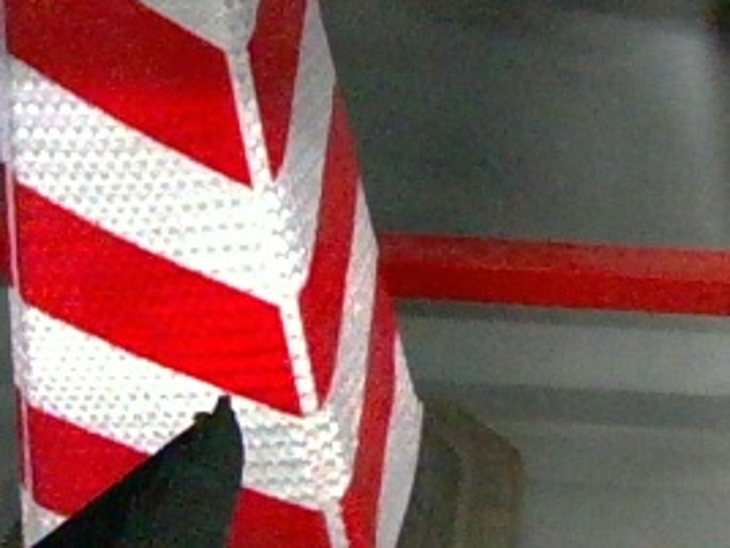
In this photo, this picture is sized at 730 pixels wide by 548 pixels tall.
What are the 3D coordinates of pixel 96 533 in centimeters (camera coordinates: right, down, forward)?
(-2.0, 2.0, 9.1)

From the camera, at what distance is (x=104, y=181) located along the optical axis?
21.15 inches

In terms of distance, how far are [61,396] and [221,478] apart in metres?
0.51

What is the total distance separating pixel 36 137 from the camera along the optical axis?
1.747 ft

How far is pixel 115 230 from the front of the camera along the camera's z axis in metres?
0.55

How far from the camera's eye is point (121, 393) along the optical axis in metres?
0.59

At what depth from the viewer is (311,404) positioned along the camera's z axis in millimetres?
586

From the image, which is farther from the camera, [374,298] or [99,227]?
[374,298]

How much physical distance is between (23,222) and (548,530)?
1.504 ft

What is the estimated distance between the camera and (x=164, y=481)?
99 mm

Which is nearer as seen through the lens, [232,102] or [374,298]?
[232,102]

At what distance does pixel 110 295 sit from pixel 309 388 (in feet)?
0.35

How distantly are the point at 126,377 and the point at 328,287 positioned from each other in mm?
110

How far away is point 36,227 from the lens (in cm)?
55.5

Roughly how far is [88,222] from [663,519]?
0.50m

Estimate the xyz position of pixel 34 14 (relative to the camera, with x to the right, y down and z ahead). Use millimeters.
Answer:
(-143, -115, 505)

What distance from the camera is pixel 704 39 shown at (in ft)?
5.12

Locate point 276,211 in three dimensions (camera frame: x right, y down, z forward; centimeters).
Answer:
(-4.1, -3.1, 53.7)

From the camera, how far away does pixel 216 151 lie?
521 mm

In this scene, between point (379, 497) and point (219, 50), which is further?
point (379, 497)

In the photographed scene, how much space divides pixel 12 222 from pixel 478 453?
416 millimetres
